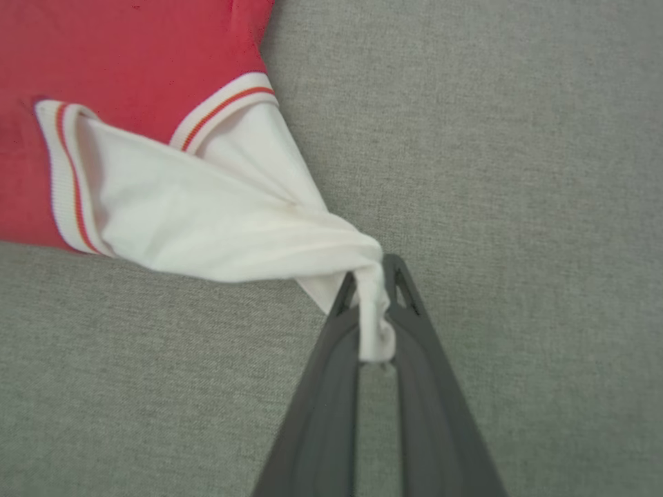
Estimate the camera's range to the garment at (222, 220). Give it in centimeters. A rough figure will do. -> 14
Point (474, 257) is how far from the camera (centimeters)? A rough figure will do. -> 15
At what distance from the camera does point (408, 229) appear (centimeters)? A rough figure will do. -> 15
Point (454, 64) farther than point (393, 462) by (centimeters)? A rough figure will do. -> 4
